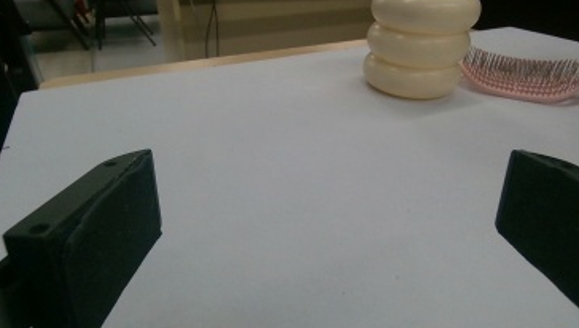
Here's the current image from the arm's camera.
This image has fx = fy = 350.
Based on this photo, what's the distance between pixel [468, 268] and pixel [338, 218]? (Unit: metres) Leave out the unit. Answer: 0.074
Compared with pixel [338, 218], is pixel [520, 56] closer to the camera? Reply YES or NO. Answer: NO
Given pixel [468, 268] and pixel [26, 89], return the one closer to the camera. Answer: pixel [468, 268]
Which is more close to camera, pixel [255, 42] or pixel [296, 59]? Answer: pixel [296, 59]
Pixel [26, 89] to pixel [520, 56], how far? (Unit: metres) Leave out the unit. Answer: 1.491
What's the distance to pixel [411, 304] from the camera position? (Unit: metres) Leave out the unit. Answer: 0.162
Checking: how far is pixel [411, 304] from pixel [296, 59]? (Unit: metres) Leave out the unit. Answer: 0.370
